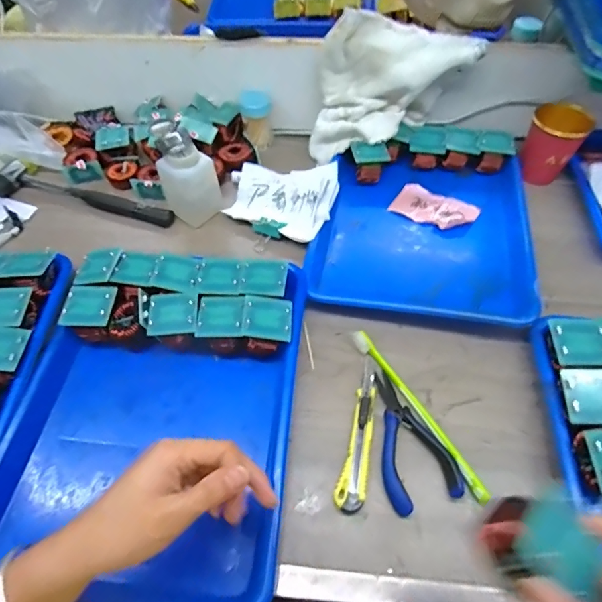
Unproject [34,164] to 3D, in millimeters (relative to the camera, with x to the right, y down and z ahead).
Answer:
(-399, -204, 634)

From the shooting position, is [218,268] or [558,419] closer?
[558,419]

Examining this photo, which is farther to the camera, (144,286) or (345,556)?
(144,286)

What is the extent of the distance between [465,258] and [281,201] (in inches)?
9.67

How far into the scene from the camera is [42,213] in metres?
0.585

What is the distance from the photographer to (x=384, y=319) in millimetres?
471

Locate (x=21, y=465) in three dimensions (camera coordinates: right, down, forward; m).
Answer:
(-0.247, 0.145, 0.375)

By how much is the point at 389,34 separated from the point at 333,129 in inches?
5.28

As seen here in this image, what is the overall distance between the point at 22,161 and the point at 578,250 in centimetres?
79.1

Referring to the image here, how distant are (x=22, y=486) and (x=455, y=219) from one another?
1.799 ft

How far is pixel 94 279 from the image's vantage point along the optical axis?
449 mm

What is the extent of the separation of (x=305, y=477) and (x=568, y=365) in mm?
259

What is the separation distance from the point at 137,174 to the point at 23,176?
0.560ft

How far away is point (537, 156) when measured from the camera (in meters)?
0.569

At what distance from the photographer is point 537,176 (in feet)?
1.933

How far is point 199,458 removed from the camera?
0.888ft

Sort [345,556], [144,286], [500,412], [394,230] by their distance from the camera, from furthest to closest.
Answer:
[394,230] > [144,286] > [500,412] > [345,556]

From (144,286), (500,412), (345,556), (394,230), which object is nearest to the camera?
(345,556)

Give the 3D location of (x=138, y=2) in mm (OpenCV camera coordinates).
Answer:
(-261, -479, 681)

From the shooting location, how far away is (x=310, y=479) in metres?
0.373

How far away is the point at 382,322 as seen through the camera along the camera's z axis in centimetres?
46.8

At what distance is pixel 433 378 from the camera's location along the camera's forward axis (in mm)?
427
